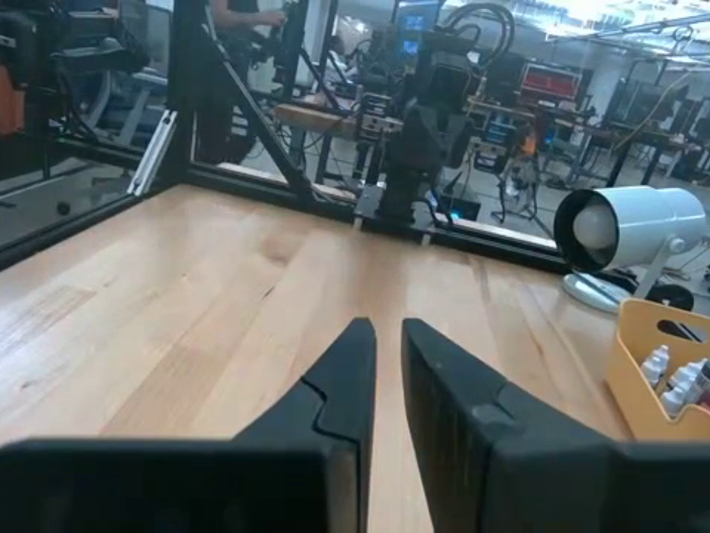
Q: How far ahead along the tool axis is the yellow bin seen at (698,424) from the TCP? Answer in inches.
A: 6 inches
Q: how far left or right do the fingers have to go to be in line with the yellow bin seen at (698,424)
Answer in inches.
A: right 9 inches
Q: The yellow bin seen at (698,424) relative to the end effector axis, up/down, as seen from the wrist camera? Answer in inches.
A: down 6 inches
